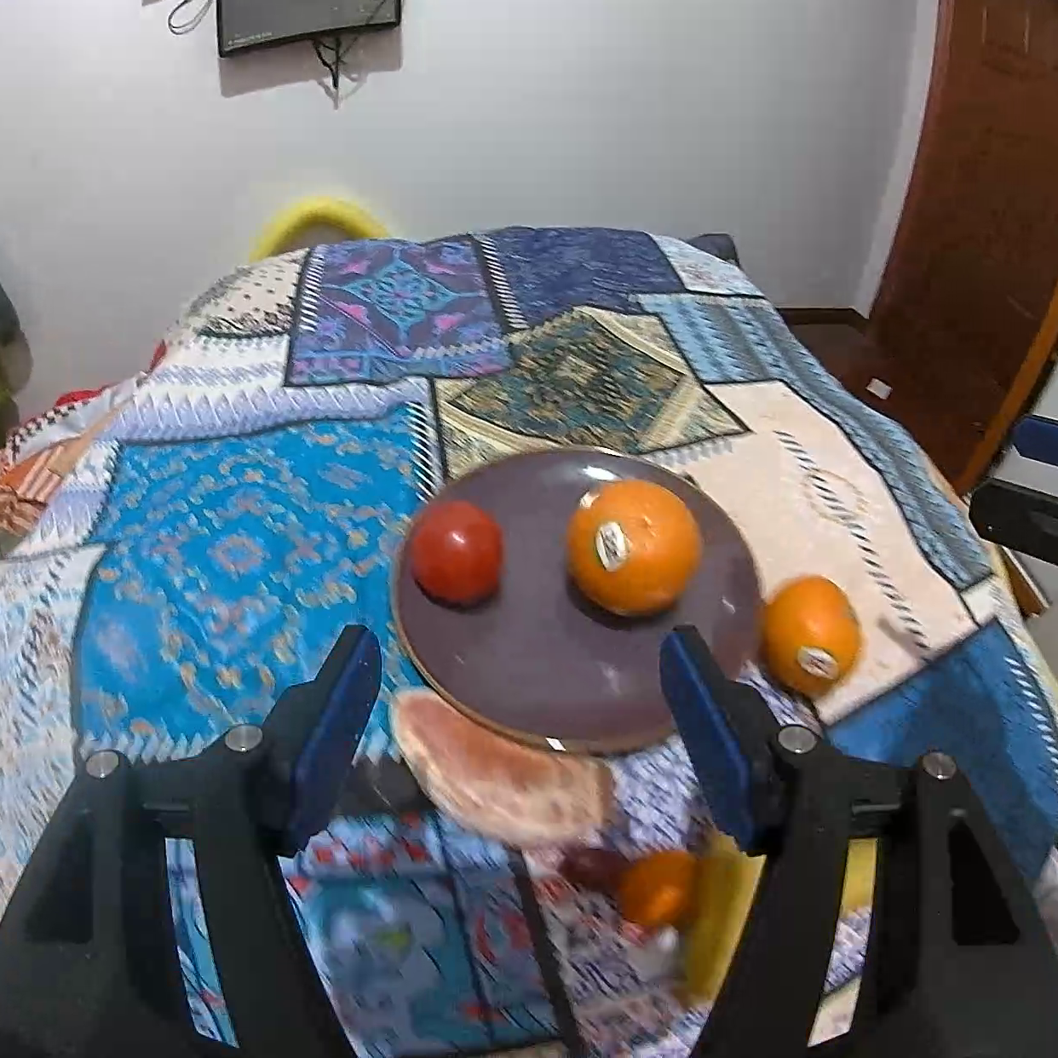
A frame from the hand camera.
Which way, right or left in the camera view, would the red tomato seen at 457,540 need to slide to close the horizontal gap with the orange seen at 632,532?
right
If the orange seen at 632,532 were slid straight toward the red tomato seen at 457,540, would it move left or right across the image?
left
